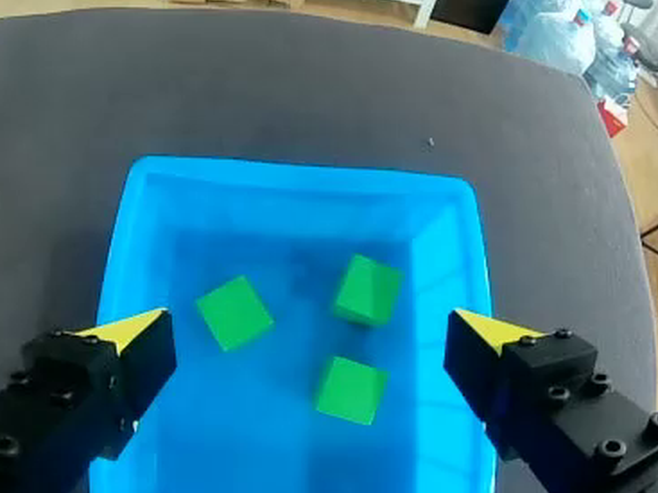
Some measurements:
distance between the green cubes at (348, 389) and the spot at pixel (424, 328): 2.3 in
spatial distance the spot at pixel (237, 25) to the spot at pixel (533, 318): 13.4 in
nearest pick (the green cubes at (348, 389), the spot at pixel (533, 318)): the green cubes at (348, 389)
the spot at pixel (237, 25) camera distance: 11.4 in
